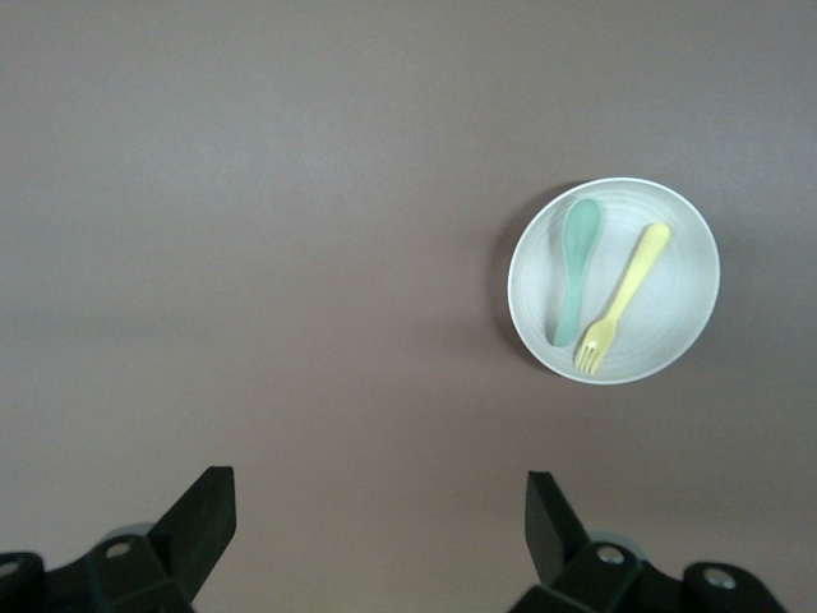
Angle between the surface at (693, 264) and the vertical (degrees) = 57 deg
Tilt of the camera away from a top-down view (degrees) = 12 deg
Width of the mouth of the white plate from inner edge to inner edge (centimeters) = 19.2 cm
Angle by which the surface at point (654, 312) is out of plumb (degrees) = 88 deg
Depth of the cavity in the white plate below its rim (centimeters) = 2.2 cm
